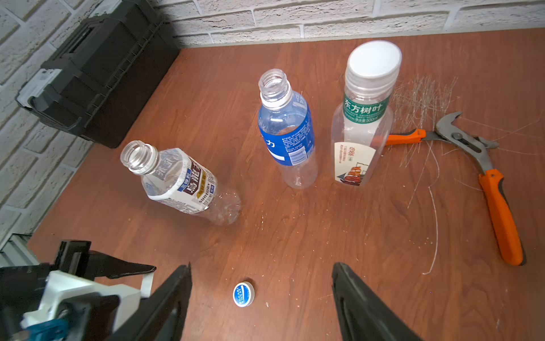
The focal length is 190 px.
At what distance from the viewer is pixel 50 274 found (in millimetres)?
187

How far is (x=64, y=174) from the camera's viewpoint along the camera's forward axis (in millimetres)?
611

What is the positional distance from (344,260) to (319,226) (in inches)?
2.15

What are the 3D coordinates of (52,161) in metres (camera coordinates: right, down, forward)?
(-0.641, -0.017, 0.581)

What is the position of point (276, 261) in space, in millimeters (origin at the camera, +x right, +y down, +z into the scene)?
(21, 140, 304)

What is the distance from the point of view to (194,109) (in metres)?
0.519

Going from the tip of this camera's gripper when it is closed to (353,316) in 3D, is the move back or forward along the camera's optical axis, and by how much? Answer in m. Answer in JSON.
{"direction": "back", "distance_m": 0.017}

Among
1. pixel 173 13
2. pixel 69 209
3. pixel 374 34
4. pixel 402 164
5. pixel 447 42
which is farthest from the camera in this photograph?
pixel 173 13

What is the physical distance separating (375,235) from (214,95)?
1.530 feet

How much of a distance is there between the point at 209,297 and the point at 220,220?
4.59 inches

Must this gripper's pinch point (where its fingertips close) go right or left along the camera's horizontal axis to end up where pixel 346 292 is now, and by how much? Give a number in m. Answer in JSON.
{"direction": "right", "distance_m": 0.035}

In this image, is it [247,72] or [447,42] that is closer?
[447,42]

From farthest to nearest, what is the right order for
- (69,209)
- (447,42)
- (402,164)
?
(69,209), (447,42), (402,164)

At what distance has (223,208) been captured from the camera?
0.992ft

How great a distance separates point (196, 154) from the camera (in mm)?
450

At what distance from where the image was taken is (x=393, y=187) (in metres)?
0.296

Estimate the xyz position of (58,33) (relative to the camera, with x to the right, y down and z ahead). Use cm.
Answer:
(-58.9, -36.0, 54.8)

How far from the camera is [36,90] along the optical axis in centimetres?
44.2

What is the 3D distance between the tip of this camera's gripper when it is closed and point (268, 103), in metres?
0.141

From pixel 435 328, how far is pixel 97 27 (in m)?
0.863

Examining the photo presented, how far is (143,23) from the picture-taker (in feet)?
1.807

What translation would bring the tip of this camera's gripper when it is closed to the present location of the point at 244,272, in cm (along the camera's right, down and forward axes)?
(-3.0, 11.0, 21.7)

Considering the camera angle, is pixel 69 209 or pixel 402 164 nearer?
pixel 402 164

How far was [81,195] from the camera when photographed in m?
0.515

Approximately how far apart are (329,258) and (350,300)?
0.750ft

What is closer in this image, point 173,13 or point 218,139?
point 218,139

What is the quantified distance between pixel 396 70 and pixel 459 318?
10.82 inches
